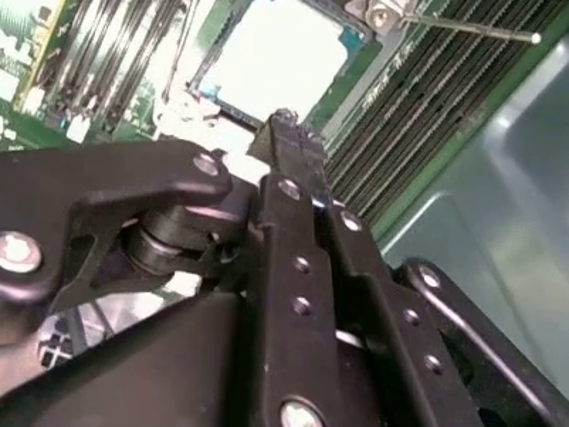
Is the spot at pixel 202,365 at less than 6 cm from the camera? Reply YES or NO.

NO

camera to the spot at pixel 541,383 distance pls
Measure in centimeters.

10.6

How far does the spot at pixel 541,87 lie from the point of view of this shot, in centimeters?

23.2

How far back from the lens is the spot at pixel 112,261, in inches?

4.2

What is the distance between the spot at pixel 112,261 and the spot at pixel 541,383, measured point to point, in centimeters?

8.2

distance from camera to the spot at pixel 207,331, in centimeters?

7.9

